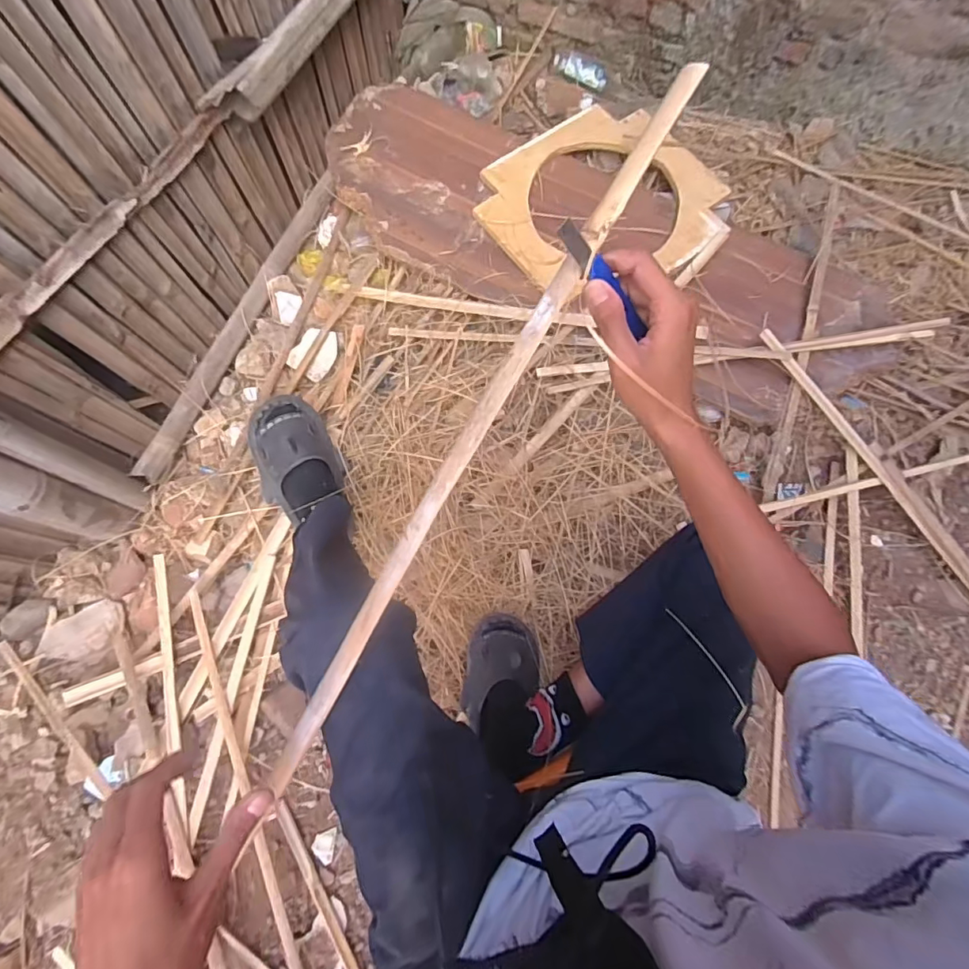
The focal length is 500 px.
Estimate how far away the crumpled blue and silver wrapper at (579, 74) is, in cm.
129.5
